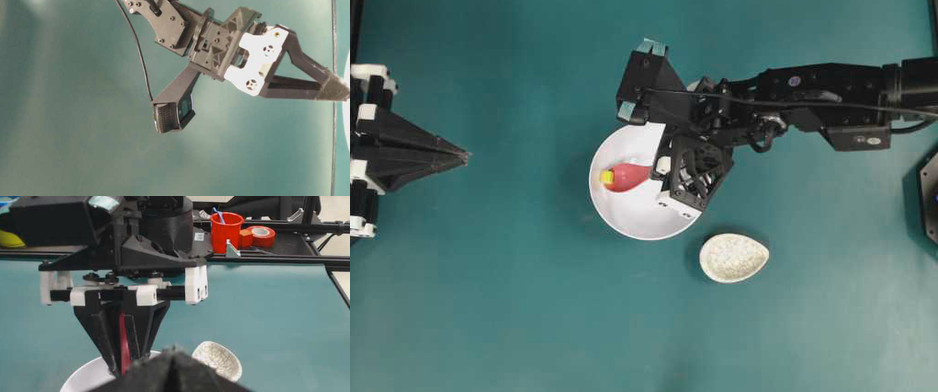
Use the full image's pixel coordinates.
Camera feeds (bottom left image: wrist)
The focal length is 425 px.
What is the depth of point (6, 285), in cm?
69.9
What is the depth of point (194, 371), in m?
0.09
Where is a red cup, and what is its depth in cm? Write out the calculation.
Pixel: (227, 230)
Opposite edges: (211, 232), (239, 232)
Size in the image = 239 − 211 = 28 px
Physical size ≈ 5.4 cm
Distance = focal length × physical size ÷ size in the image = 425 × 5.4 ÷ 28 = 82.0 cm
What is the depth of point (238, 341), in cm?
60.1
